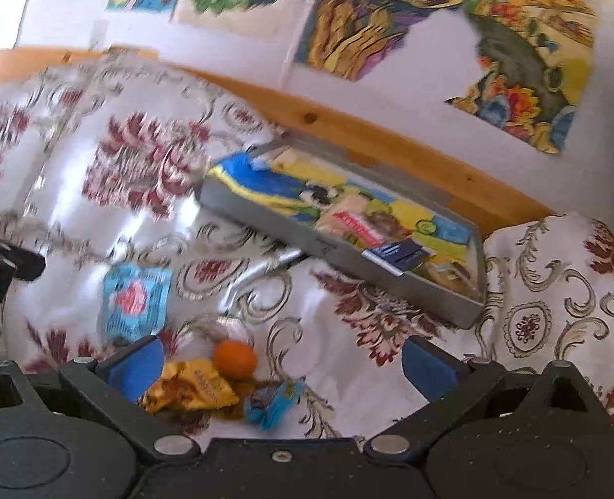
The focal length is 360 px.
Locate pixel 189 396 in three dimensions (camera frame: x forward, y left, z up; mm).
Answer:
(257, 89, -113)

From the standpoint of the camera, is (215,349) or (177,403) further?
(215,349)

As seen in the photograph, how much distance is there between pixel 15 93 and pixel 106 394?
0.532 m

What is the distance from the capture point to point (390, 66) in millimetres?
606

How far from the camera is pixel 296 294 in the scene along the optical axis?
1.185 feet

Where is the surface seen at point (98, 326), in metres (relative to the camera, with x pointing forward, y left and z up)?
(0.290, 0.187, -0.070)

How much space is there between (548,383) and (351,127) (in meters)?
0.579

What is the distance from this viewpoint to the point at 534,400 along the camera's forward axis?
6.5cm

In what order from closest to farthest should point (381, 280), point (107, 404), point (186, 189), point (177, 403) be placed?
point (107, 404) → point (177, 403) → point (381, 280) → point (186, 189)

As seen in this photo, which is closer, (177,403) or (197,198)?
(177,403)

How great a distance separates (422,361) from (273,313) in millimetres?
244

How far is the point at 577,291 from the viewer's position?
1.113 feet

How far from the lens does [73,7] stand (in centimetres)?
73.7

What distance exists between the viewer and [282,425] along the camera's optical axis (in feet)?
0.878

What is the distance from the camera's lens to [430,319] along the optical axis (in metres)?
0.371

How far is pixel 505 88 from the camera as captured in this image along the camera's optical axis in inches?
21.86

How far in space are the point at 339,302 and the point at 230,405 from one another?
15.0 centimetres

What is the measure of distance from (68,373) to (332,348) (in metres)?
0.286

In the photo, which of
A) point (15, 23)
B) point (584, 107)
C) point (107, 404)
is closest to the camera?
point (107, 404)

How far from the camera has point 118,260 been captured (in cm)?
35.2

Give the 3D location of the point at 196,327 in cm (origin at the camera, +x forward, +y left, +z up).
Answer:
(31.4, 9.8, -7.0)

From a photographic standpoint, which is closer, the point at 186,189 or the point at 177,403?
the point at 177,403

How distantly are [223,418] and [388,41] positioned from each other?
0.647 meters
